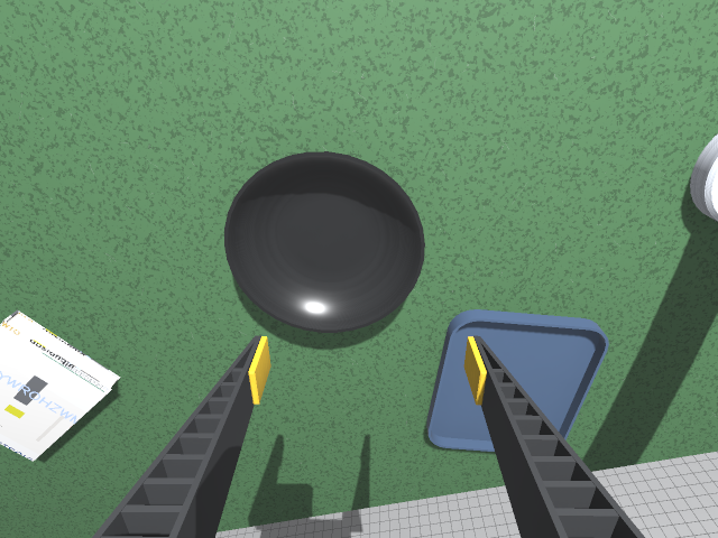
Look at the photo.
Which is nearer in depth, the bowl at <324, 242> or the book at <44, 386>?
The bowl is nearer the lens.

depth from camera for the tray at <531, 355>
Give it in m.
Approximately 0.430 metres.

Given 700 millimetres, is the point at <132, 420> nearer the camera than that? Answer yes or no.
Yes.

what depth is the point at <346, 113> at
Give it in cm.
I'd estimate 32.6 centimetres.

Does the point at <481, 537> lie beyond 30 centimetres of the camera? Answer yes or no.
Yes.

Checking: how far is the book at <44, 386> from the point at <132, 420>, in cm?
I get 9.8 centimetres.

